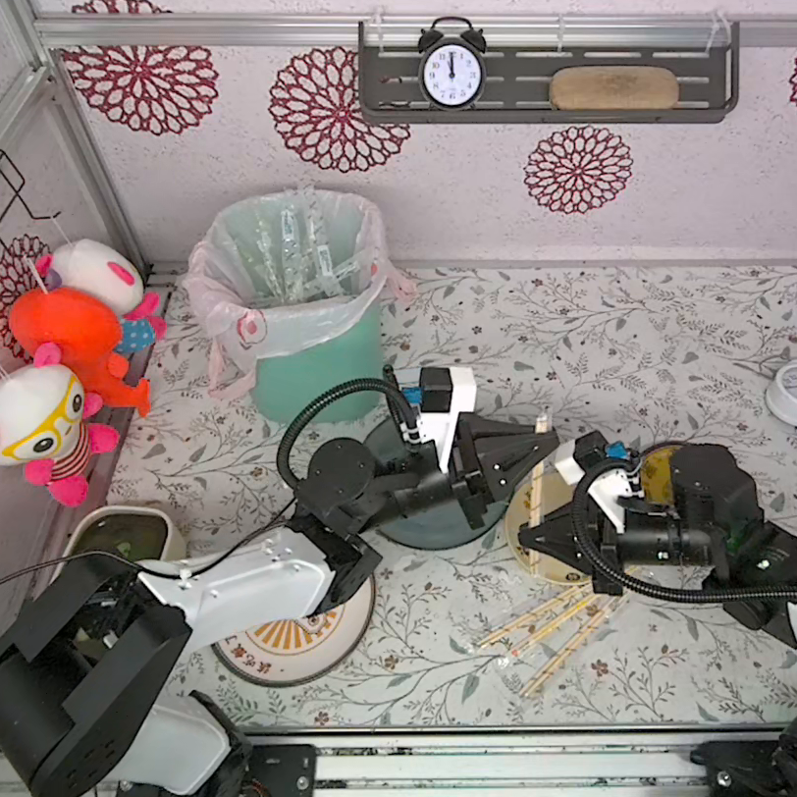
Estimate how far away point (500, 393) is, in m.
1.079
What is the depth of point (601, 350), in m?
1.130
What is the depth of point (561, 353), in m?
1.124
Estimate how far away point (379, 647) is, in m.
0.850
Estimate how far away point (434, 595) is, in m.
0.887
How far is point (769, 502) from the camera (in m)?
0.966
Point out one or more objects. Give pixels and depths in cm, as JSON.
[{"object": "white pink plush doll", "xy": [141, 315], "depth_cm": 104.7}, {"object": "red orange plush toy", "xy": [102, 367], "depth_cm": 98.2}, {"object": "pile of wrapped chopsticks", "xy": [551, 635], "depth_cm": 85.6}]
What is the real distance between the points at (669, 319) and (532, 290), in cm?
22.6
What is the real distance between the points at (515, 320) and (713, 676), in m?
0.567
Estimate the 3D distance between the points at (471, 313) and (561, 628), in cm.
50.7
